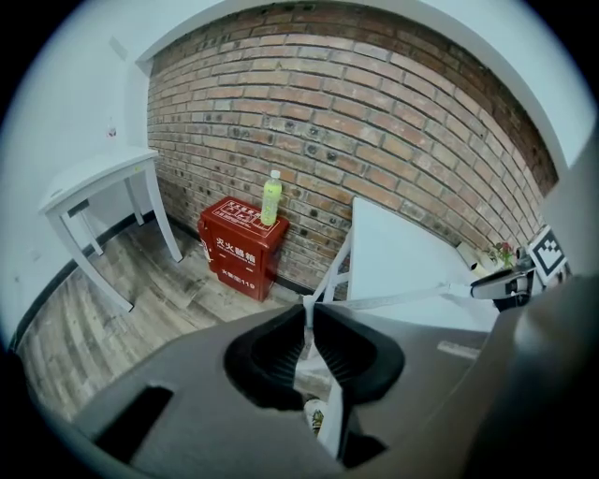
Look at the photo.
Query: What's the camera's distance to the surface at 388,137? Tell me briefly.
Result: The depth of the surface at 388,137 is 14.2 inches.
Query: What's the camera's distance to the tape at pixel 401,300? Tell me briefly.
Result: The depth of the tape at pixel 401,300 is 7.3 inches.
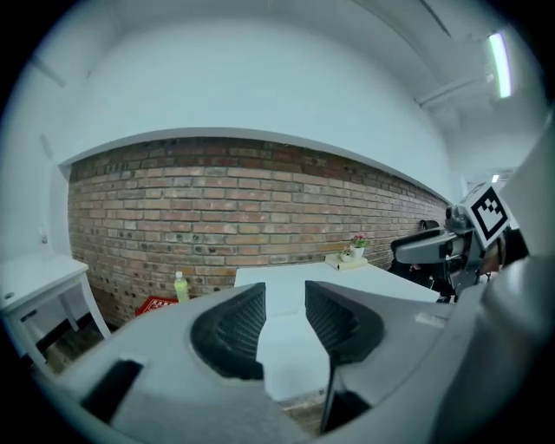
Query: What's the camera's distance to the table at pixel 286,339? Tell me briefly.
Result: The depth of the table at pixel 286,339 is 10.5 inches.
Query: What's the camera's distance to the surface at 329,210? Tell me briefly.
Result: The depth of the surface at 329,210 is 31.3 inches.
